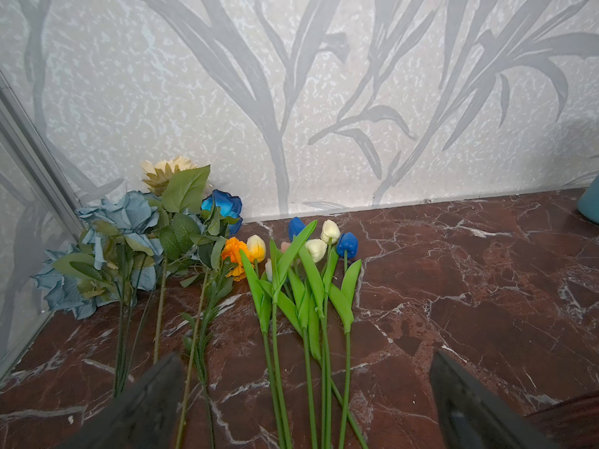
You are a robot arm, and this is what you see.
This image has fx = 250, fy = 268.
(1) What's the depth to the worktop at (x=491, y=311) in metres?
Solution: 0.324 meters
(2) How far from the camera would you say pixel (x=136, y=181) is in metres?
Solution: 0.477 meters
(3) Determine whether pixel (x=475, y=73) or pixel (x=273, y=425) is closer to the camera.
Solution: Pixel (x=273, y=425)
(4) Give me the range from the camera to pixel (x=258, y=141). [metres]
Solution: 0.464 meters
(5) What is the direct line distance between pixel (x=258, y=141) and the worktop at (x=491, y=311) in metres?
Solution: 0.434 meters
(6) Does pixel (x=46, y=97) lie farther from the camera than pixel (x=525, y=112)? True or false?
Solution: False
